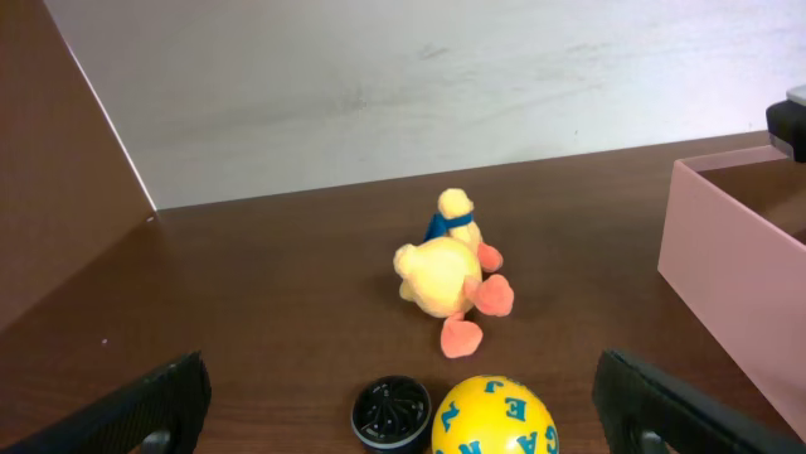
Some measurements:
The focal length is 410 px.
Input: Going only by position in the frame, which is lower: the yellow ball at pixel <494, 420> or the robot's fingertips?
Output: The yellow ball at pixel <494, 420>.
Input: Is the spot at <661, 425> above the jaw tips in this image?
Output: No.
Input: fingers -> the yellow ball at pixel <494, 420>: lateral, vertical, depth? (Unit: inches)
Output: Right: 1.8 inches, then down: 4.2 inches, then forward: 2.9 inches.
